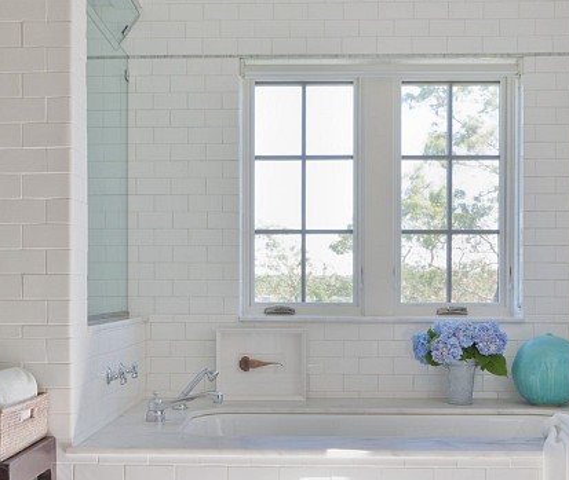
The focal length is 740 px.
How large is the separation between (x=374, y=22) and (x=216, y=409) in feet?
6.68

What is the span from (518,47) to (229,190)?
1610 mm

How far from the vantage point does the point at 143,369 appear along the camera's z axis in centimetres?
369

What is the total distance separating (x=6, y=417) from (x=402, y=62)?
2.49 m

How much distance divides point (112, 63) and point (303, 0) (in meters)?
0.99

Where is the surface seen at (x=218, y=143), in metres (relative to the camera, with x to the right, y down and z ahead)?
(-0.33, -0.48, 3.75)

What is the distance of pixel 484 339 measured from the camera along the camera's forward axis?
3349 millimetres

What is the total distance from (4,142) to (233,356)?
1516 millimetres

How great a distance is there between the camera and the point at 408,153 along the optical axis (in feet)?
12.4

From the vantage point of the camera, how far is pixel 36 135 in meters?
2.71

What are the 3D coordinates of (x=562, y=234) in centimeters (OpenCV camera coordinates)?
(139, -3, 360)

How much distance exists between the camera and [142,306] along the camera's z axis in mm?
3737

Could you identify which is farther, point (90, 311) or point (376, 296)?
point (376, 296)

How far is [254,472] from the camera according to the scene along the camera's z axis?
253 centimetres

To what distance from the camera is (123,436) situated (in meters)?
2.81

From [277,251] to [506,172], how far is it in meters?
1.25

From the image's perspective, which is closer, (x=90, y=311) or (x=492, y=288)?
(x=90, y=311)

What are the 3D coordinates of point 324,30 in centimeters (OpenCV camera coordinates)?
(20, -104, 372)

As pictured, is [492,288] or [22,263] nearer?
[22,263]

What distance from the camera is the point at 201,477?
254 centimetres

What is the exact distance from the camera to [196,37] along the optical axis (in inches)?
149
